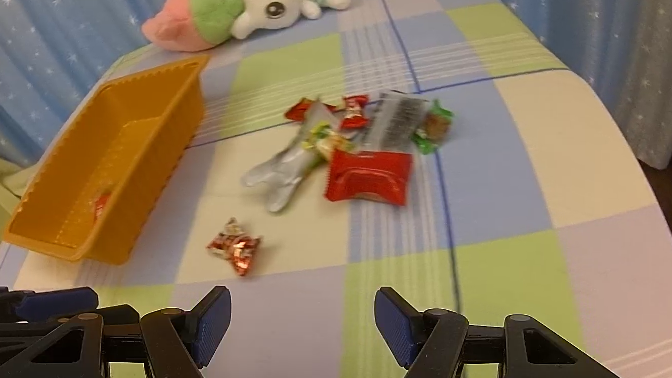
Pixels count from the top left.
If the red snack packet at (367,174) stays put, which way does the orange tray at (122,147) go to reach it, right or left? right
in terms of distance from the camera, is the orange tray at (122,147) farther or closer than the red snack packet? farther
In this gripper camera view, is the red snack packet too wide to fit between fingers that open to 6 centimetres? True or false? false
